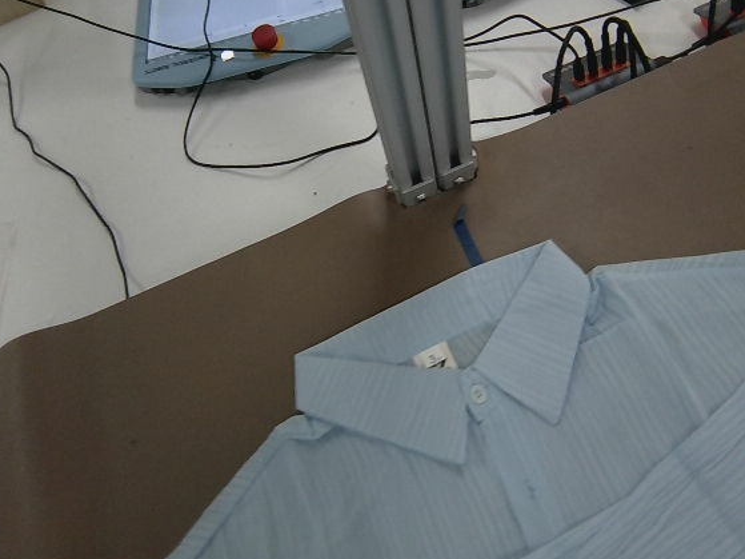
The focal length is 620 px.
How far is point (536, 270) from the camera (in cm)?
44.3
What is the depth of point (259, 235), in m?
0.632
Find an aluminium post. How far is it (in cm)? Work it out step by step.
Location: (411, 63)
Edge pixels: (362, 68), (462, 42)
Span in pixels = √((462 − 362)² + (68 − 42)²) = 103 px
Actual span ≈ 6.2 cm
Depth = focal length × actual span ÷ span in pixels = 620 × 6.2 ÷ 103 = 37.3 cm
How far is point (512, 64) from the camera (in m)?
0.675
